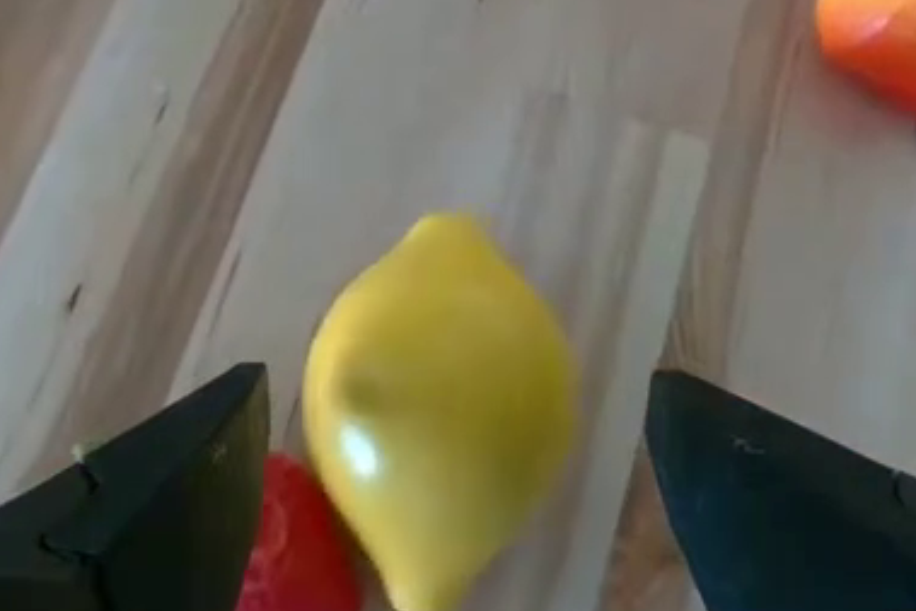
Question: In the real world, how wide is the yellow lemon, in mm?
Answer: about 44 millimeters

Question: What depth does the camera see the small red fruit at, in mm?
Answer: about 120 millimeters

